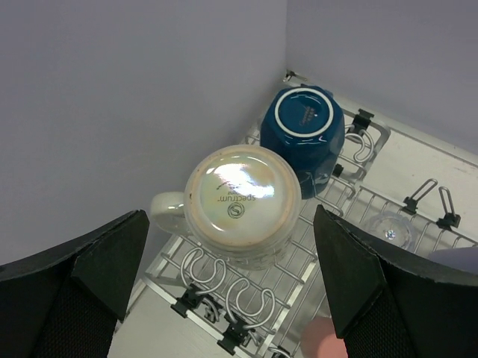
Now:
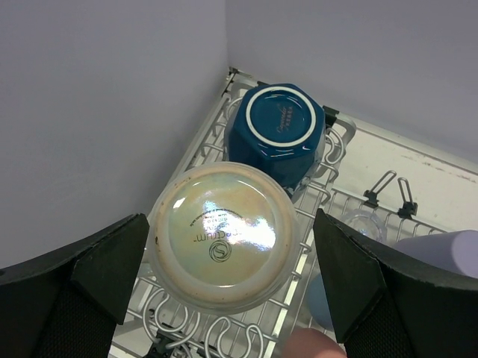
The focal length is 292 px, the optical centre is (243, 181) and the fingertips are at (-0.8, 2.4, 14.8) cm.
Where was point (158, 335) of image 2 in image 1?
[191, 285]
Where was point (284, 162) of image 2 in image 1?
[301, 150]
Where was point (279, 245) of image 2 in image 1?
[281, 210]
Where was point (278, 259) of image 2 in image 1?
[278, 221]
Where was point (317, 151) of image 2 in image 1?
[332, 144]
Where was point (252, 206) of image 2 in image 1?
[265, 180]
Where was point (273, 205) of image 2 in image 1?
[281, 181]
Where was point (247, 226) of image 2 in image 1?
[259, 194]
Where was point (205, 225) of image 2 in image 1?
[227, 190]
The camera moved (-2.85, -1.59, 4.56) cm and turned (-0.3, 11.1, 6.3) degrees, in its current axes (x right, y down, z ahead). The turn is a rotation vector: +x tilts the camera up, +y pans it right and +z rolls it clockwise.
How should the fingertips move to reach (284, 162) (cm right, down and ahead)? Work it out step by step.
Same point in image 1: (301, 150)
Lens distortion: small
Without the rotation = (301, 150) rotated by (0.3, -11.1, -6.3) degrees = (240, 146)
Disparity in x = 240 - 284 = -44 px
Pixels from centre = 240 - 243 = -3 px
Depth = (focal length * move right - pixels from centre * move ahead) / disparity = (292 * (-2.85) - (-3) * 4.56) / (-44) = (-832.2 - (-13.68)) / (-44) = -818.52 / (-44) = 18.6 cm
Right of the camera = (x - centre x) * depth / focal length = (284 - 243) * 18.6 / 292 = 2.6 cm
Down from the camera = (y - centre y) * depth / focal length = (162 - 181) * 18.6 / 292 = -1.2 cm
Offset = (right, down, depth) - fingertips = (2.6, -1.2, 18.6) - (-0.8, 2.4, 14.8) = (3.4, -3.6, 3.8) cm
Would the fingertips close on that exact spot? no
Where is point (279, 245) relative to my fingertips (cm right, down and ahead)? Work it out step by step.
Same point in image 1: (281, 210)
Lens distortion: small
Without the rotation = (281, 210) rotated by (0.3, -11.1, -6.3) degrees = (227, 207)
Disparity in x = 227 - 279 = -52 px
Pixels from centre = 227 - 243 = -16 px
Depth = (focal length * move right - pixels from centre * move ahead) / disparity = (292 * (-2.85) - (-16) * 4.56) / (-52) = (-832.2 - (-72.96)) / (-52) = -759.24 / (-52) = 14.6 cm
Right of the camera = (x - centre x) * depth / focal length = (279 - 243) * 14.6 / 292 = 1.8 cm
Down from the camera = (y - centre y) * depth / focal length = (245 - 181) * 14.6 / 292 = 3.2 cm
Offset = (right, down, depth) - fingertips = (1.8, 3.2, 14.6) - (-0.8, 2.4, 14.8) = (2.6, 0.8, -0.2) cm
Would the fingertips close on that exact spot? maybe
